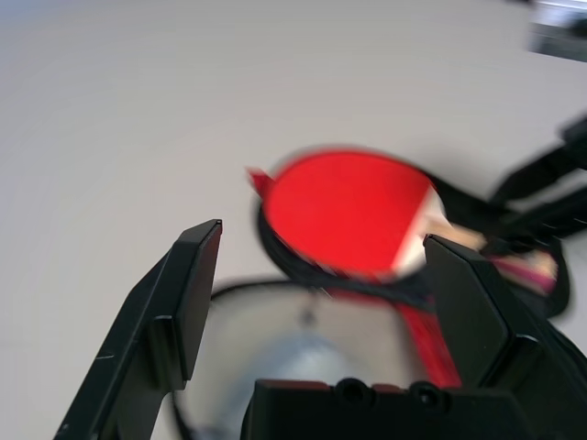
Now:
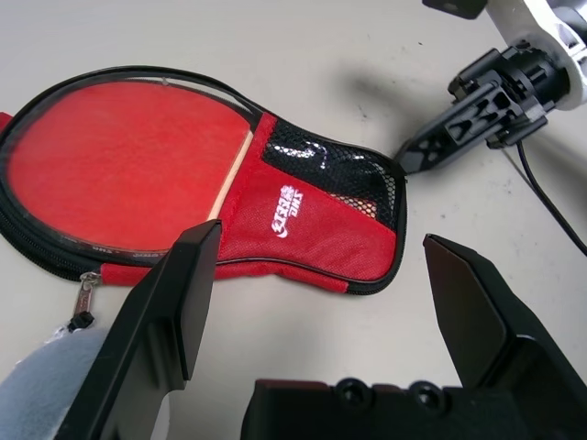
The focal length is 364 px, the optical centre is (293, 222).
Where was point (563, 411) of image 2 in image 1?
on the gripper
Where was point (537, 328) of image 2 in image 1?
on the gripper
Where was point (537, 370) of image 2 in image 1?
on the gripper
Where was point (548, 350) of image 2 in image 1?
on the gripper
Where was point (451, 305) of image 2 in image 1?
on the gripper
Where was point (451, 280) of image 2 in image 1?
on the gripper
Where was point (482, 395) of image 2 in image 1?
on the gripper
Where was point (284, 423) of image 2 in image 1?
on the gripper
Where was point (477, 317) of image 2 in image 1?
on the gripper
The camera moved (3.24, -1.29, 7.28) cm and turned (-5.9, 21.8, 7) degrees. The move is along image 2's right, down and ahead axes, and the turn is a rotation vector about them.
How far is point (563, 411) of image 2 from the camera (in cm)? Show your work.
Match in image 1: it moves with the camera, so can't triangulate
Estimated depth ≈ 6.8 cm
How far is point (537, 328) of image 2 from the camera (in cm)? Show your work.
Match in image 1: it moves with the camera, so can't triangulate
Estimated depth ≈ 7.8 cm
